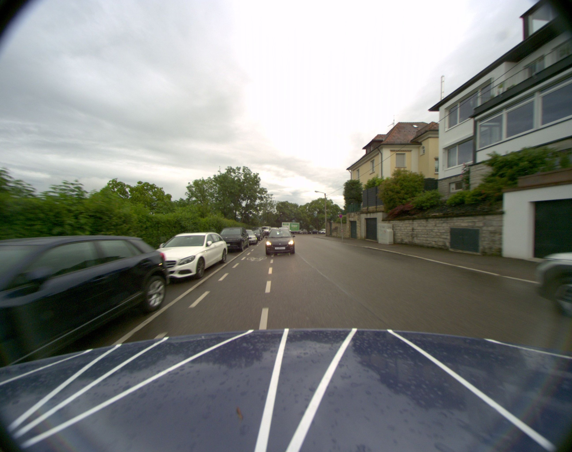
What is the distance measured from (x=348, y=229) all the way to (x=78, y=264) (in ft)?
82.2

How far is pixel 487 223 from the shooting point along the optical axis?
28.6 feet

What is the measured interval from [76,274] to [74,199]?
6340mm

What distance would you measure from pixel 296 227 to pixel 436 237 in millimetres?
49909

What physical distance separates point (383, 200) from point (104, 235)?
1707cm

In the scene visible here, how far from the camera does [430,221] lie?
1197 cm

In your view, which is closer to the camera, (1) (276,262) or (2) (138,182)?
(1) (276,262)

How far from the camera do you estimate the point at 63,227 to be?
5.72 metres

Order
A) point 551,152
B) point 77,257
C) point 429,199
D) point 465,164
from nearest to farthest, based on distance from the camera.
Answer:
point 77,257
point 551,152
point 429,199
point 465,164

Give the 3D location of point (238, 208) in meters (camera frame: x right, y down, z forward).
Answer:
(-9.06, -3.57, 36.95)

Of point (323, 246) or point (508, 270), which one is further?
point (323, 246)

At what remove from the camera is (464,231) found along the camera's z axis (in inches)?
384

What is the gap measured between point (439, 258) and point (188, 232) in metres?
14.6

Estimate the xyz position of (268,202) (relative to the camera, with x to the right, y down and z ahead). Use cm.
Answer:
(-533, -743, 5776)

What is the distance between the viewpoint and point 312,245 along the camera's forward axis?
17.7m

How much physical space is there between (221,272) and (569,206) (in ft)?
39.2

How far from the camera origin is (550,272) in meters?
3.41

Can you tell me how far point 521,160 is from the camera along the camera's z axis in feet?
28.2

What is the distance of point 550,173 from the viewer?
23.8ft

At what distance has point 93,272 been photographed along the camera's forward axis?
9.37 ft

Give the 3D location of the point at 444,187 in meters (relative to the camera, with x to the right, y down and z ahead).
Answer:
(13.16, -3.40, 16.78)

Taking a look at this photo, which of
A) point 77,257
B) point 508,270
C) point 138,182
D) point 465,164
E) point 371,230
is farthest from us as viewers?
point 138,182

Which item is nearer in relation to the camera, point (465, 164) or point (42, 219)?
point (42, 219)
